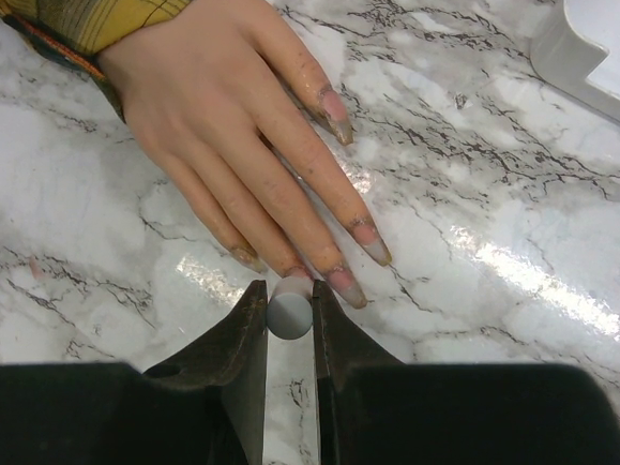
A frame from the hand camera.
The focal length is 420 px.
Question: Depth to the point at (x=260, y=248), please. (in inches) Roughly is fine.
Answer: The camera is 7 inches from the point at (x=260, y=248).

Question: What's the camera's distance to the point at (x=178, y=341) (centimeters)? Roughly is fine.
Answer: Somewhere near 21 centimeters.

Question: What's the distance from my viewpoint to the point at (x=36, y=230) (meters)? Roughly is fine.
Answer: That's 0.22 meters.

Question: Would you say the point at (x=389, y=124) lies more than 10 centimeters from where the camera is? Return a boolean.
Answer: true

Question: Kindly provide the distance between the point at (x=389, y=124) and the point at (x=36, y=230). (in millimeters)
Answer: Around 192 millimeters.

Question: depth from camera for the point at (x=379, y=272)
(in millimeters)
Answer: The depth is 190 millimeters.

